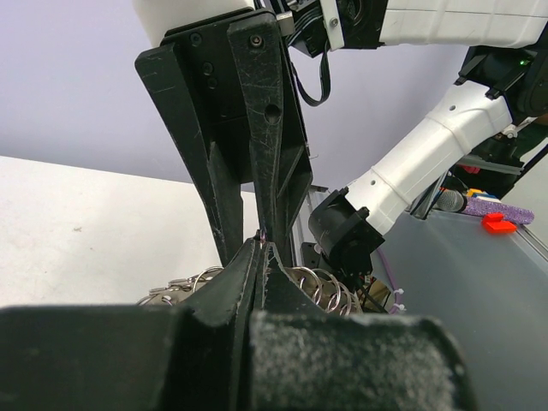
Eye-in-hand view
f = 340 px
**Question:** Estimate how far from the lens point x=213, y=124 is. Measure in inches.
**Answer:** 7.2 in

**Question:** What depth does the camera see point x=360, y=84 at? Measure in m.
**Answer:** 0.623 m

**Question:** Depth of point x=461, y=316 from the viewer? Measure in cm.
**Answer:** 51.2 cm

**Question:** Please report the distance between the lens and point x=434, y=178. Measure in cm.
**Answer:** 39.3 cm

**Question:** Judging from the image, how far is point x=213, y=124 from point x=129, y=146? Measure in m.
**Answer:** 0.566 m

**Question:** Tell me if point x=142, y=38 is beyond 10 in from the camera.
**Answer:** yep

